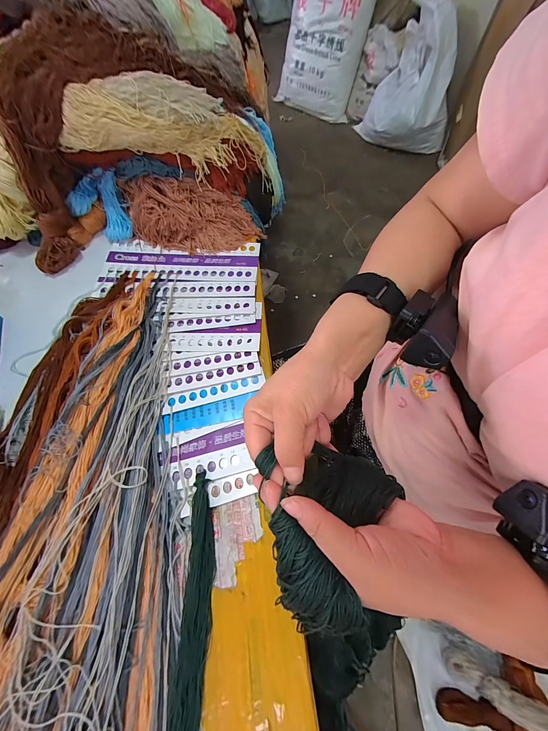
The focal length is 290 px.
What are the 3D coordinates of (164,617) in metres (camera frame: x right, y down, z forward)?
(-0.104, 0.239, 0.271)

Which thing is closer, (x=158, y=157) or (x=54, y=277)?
(x=158, y=157)

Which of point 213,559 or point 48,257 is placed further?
point 48,257

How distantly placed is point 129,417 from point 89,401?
0.051 m

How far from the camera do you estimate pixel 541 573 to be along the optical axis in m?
0.172

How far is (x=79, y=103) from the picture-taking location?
1.125ft

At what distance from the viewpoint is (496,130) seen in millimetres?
193

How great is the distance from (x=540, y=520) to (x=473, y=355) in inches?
4.33

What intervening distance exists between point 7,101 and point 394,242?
460mm

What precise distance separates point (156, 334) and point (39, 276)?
230mm

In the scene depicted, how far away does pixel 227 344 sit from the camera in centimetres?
38.4

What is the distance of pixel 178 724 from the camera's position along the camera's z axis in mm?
240

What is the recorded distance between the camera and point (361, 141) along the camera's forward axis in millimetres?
1322

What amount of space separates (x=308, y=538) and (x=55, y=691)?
0.266 m

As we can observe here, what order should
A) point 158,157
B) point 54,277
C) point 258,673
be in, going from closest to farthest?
point 258,673, point 158,157, point 54,277

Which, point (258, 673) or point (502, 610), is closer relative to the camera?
point (502, 610)

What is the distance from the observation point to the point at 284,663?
0.261 meters

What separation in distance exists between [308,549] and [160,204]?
0.470m

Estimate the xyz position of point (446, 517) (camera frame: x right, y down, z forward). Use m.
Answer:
(0.178, 0.157, 0.296)

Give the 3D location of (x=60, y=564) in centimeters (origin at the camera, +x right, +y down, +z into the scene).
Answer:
(-19.6, 18.3, 26.2)

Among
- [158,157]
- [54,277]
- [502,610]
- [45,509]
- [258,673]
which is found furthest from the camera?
[54,277]

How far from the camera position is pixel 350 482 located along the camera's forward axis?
7.99 inches

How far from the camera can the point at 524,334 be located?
178 mm
